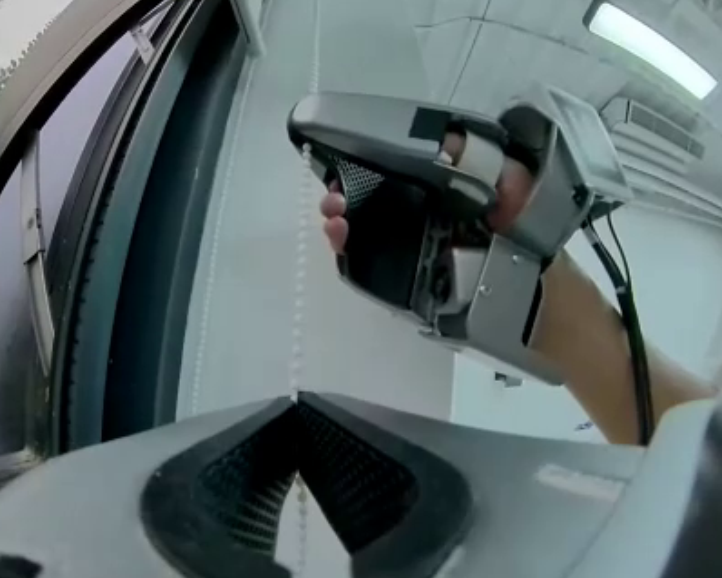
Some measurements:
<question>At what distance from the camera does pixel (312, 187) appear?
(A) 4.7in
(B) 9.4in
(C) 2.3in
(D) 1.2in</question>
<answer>B</answer>
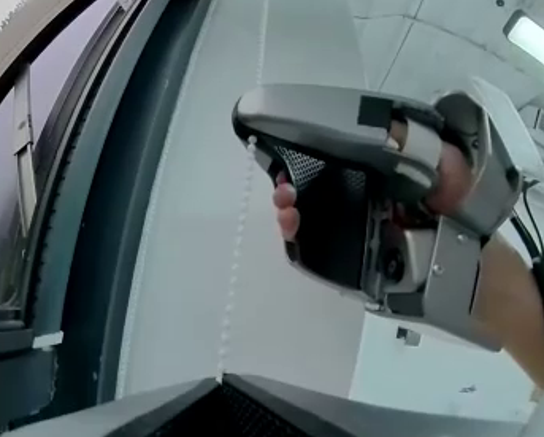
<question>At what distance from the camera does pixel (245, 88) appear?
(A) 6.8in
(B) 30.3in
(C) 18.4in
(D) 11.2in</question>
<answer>D</answer>
